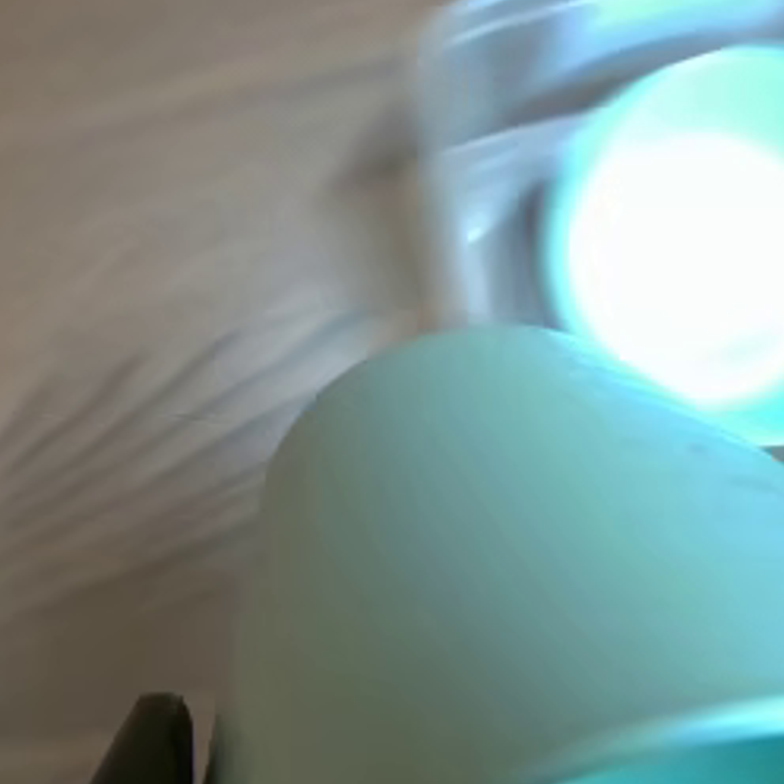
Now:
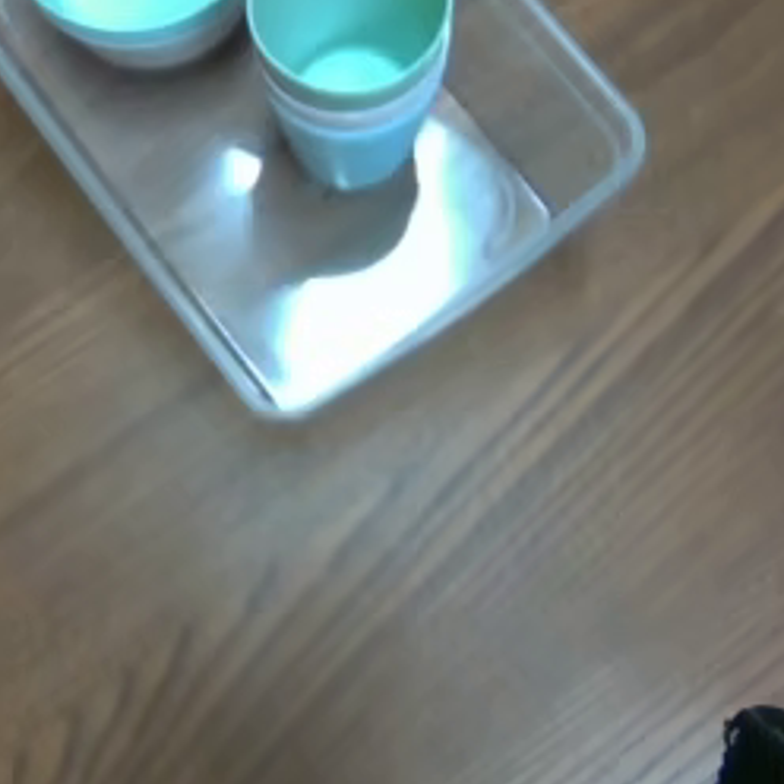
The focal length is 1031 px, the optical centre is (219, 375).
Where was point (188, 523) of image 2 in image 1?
out of view
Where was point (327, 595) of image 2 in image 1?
out of view
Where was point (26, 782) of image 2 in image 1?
out of view
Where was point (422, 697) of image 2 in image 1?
out of view
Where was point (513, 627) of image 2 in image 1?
out of view
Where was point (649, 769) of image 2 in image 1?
out of view
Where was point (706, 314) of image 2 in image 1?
out of view
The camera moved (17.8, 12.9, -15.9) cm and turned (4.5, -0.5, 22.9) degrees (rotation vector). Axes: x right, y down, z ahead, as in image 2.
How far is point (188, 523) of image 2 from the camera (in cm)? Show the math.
Same point in image 1: out of view, so can't triangulate
Estimated depth: about 47.6 cm
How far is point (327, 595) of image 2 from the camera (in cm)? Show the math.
Same point in image 1: out of view, so can't triangulate
Estimated depth: about 46.4 cm
